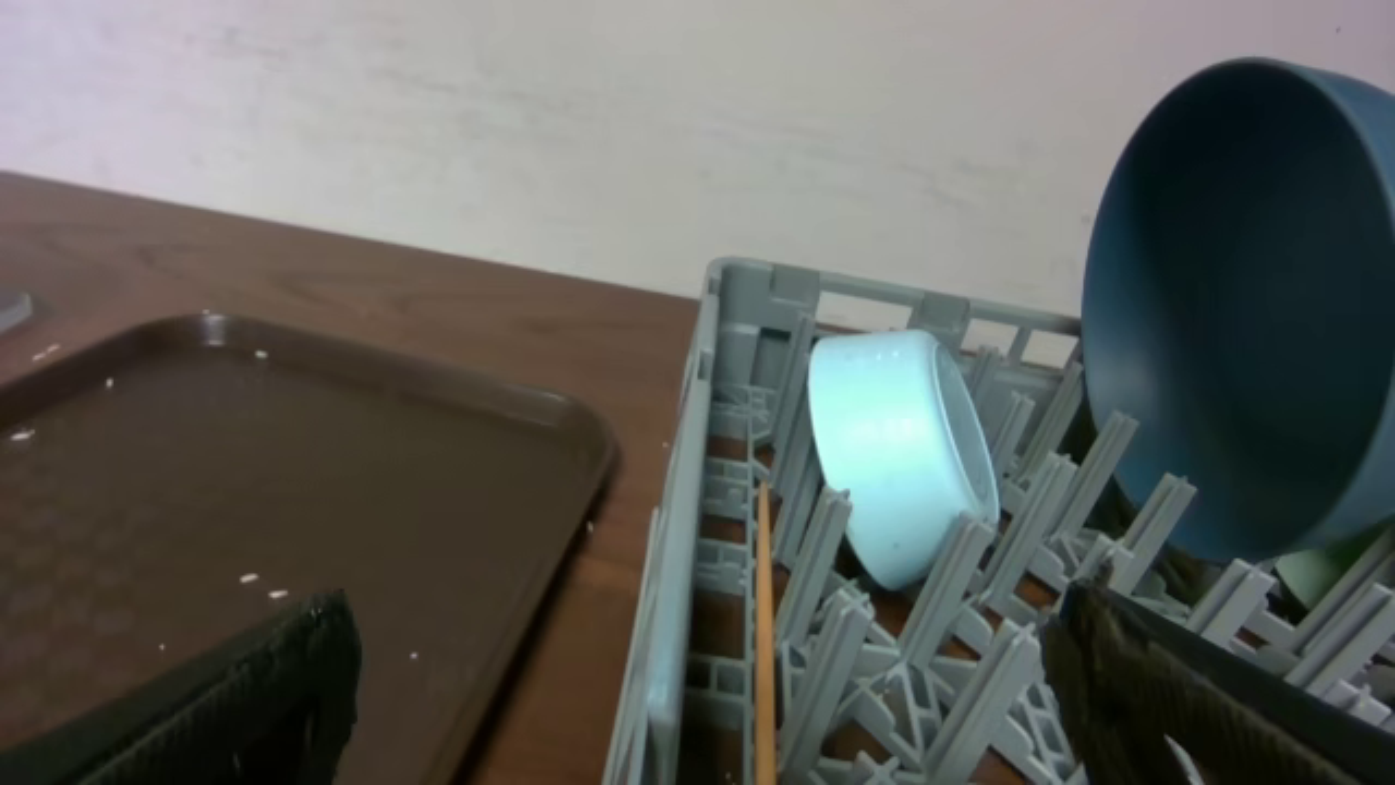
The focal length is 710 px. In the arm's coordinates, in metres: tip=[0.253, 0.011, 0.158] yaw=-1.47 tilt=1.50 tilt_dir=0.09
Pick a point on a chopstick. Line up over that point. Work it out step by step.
Chopstick: pixel (763, 530)
Spot straight below the gripper: below the image
Offset right in the image ~ 0.053 m
Offset up in the image ~ 0.200 m
Image right, in the arm's axes = (cos(yaw), sin(yaw)) = (cos(-1.47), sin(-1.47)) = (0.101, -0.995)
Image up, in the arm's axes = (-sin(yaw), cos(yaw)) = (0.995, 0.101)
Move = offset right * image right + offset up * image up = 0.053 * (0.101, -0.995) + 0.200 * (0.995, 0.101) = (0.204, -0.033) m
Goal = tip + move = (0.253, 0.011) + (0.204, -0.033) = (0.457, -0.022) m
Distance to move = sqrt(0.204**2 + (-0.033)**2) = 0.207 m
Already lined up (within 0.02 m)? 0.207 >= 0.02, so no
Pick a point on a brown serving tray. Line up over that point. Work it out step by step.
Brown serving tray: pixel (253, 465)
Spot straight below the gripper: below the image
Offset right in the image ~ -0.200 m
Offset up in the image ~ 0.220 m
Image right, in the arm's axes = (cos(yaw), sin(yaw)) = (cos(-1.47), sin(-1.47)) = (0.101, -0.995)
Image up, in the arm's axes = (-sin(yaw), cos(yaw)) = (0.995, 0.101)
Move = offset right * image right + offset up * image up = -0.200 * (0.101, -0.995) + 0.220 * (0.995, 0.101) = (0.199, 0.221) m
Goal = tip + move = (0.253, 0.011) + (0.199, 0.221) = (0.452, 0.232) m
Distance to move = sqrt(0.199**2 + 0.221**2) = 0.297 m
Already lined up (within 0.02 m)? 0.297 >= 0.02, so no
